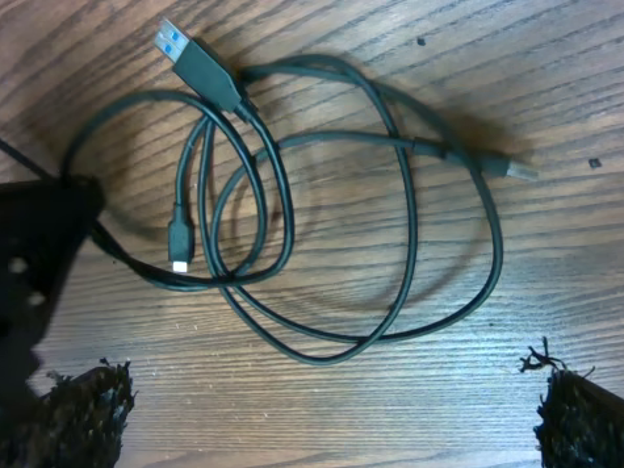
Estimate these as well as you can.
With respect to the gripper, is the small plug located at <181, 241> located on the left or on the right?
left

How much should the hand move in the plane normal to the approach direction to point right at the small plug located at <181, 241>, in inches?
3.3 inches to the left, 1.0 inches down

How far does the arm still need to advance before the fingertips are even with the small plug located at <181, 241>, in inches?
5.1 inches

